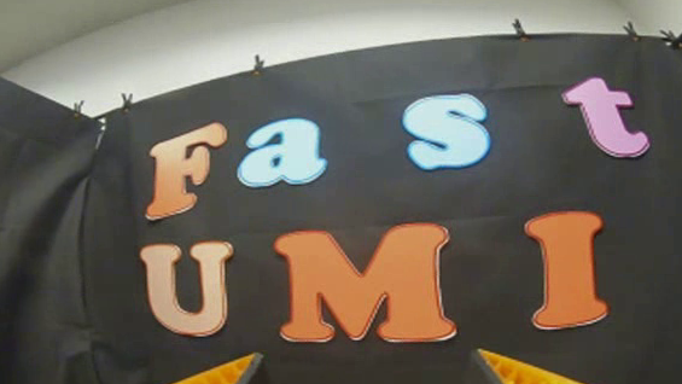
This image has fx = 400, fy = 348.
Input: what depth is the surface at (485, 312) at
Answer in mm. Digits only.
Output: 671
Input: Which is the far one, the surface at (66, 260) or the surface at (613, 281)?
Output: surface at (66, 260)
Input: What is the depth value of the surface at (581, 71) (mm)? Digits only.
Output: 809
Input: Which object, the surface at (443, 3) or the surface at (471, 252), has more distance to the camera?
Output: surface at (443, 3)
Input: Estimate how far from the lens the surface at (643, 138) is. Answer in mm. Digits only.
Output: 720
